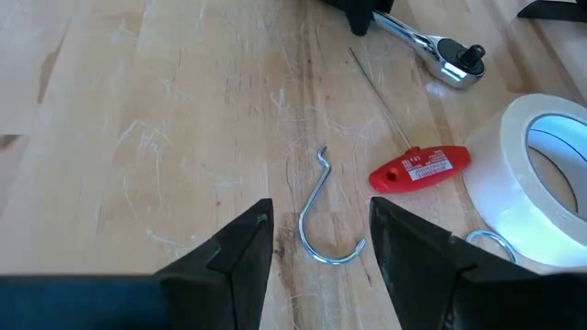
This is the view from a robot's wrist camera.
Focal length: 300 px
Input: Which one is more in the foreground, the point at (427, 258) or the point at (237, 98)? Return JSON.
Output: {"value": "point at (427, 258)"}
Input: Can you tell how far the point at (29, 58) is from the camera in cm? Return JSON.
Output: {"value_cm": 18}
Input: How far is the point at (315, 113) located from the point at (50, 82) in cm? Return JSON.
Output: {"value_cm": 17}
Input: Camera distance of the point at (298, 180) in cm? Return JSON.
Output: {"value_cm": 19}
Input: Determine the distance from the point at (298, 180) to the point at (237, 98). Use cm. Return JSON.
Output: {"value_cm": 7}
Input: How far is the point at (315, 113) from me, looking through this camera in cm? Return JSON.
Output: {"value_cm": 21}
